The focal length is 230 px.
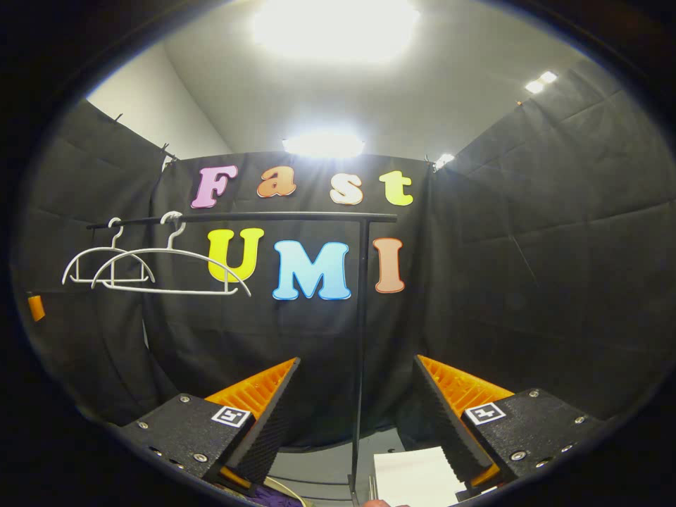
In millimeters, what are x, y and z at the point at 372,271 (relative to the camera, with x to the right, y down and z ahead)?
(167, 98, 1063)

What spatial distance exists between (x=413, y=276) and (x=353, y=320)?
388 mm

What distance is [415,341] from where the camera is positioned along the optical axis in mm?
1000

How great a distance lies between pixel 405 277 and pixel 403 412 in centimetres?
94.9

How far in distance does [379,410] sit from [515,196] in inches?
55.17

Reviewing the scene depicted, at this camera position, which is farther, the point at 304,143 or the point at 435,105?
the point at 304,143

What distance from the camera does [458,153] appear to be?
39.37 inches

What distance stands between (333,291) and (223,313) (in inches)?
21.63

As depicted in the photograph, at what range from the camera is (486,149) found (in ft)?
2.503

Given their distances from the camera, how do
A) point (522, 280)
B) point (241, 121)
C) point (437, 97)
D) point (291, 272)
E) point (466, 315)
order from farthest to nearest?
point (241, 121)
point (437, 97)
point (291, 272)
point (466, 315)
point (522, 280)

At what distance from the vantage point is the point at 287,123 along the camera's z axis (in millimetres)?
2443

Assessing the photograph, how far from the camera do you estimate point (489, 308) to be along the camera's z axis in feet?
2.100

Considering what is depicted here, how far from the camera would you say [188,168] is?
1.213 metres

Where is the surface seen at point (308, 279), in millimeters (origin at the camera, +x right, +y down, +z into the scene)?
(-136, 138, 1027)

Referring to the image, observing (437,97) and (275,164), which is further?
(437,97)

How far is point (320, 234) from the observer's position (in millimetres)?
1104

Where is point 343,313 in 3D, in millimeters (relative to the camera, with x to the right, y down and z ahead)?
(25, 315, 1003)

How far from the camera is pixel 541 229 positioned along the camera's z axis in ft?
1.528

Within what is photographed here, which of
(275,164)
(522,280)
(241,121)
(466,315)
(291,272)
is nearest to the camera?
(522,280)

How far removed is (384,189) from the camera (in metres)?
1.233

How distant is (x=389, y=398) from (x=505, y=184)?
1.340m

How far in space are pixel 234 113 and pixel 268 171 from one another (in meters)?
1.917
